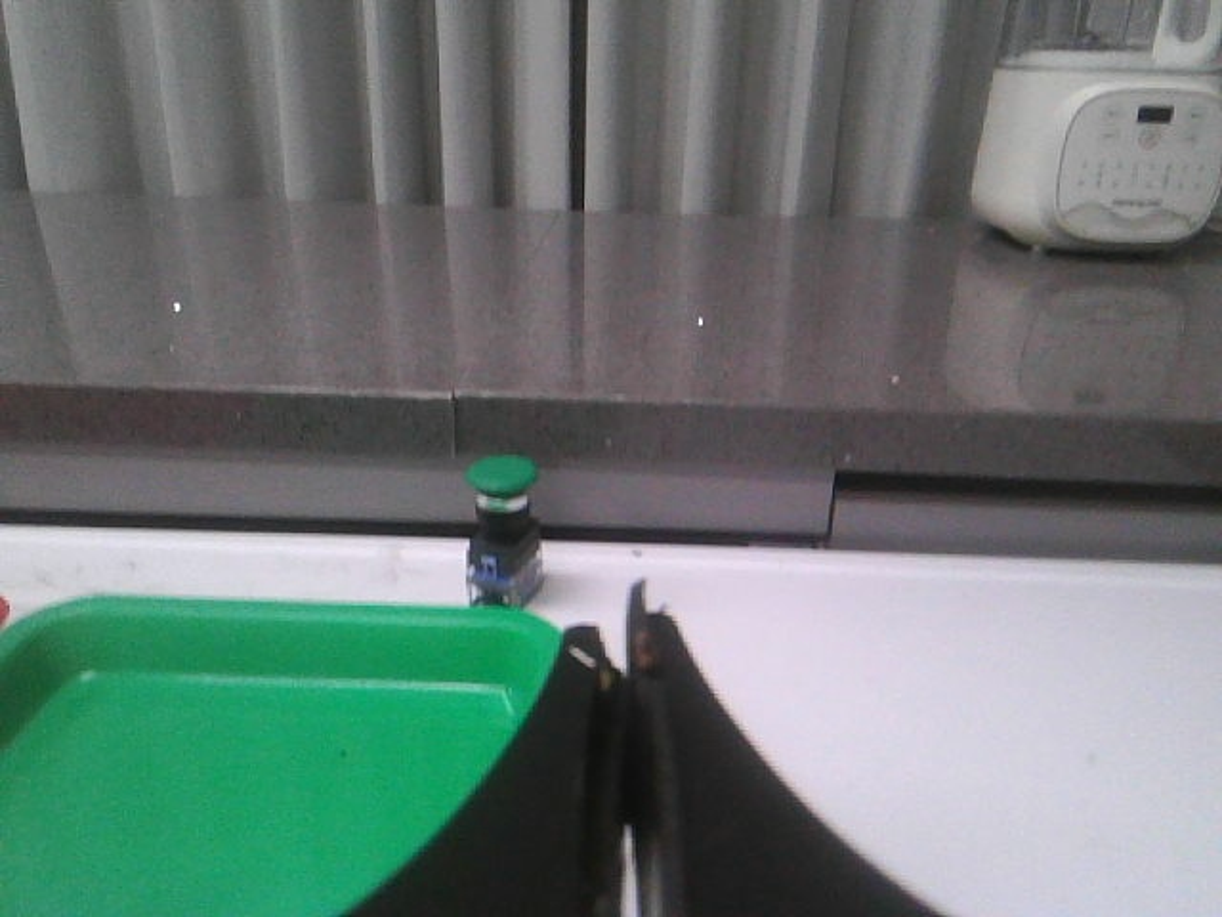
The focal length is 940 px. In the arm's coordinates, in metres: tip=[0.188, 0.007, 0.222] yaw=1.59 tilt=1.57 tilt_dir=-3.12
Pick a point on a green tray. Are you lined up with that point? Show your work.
Green tray: at (210, 755)
Going straight down, the gripper lands: below the picture
Error right in the picture ≈ -0.175 m
Error up in the picture ≈ 0.223 m
Picture right, in the arm's axes = (cos(yaw), sin(yaw)) = (cos(1.59), sin(1.59)) = (-0.019, 1.000)
Picture up, in the arm's axes = (-sin(yaw), cos(yaw)) = (-1.000, -0.019)
Move = error right × picture right + error up × picture up = -0.175 × (-0.019, 1.000) + 0.223 × (-1.000, -0.019) = (-0.220, -0.179) m
Goal = tip + move = (0.188, 0.007) + (-0.220, -0.179) = (-0.032, -0.172) m
Length of the move = √((-0.220)² + (-0.179)²) = 0.284 m
Lined up (within 0.02 m)? 0.284 ≥ 0.02, so no
